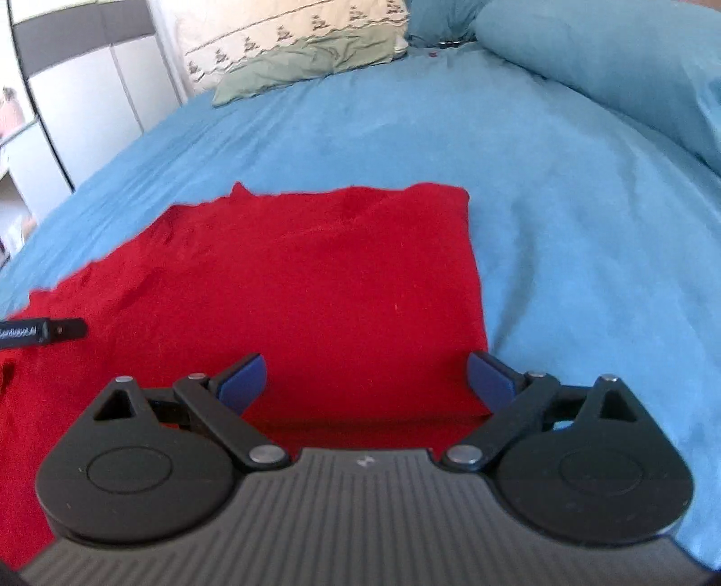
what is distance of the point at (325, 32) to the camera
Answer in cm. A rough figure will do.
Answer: approximately 98 centimetres
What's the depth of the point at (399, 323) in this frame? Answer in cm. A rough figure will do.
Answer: approximately 14 centimetres
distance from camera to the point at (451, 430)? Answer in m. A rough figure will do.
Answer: approximately 0.12 metres
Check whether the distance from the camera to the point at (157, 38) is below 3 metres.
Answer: yes
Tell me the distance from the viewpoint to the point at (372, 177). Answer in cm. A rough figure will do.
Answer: approximately 24 centimetres
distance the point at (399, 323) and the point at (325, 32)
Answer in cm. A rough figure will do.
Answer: approximately 129 centimetres
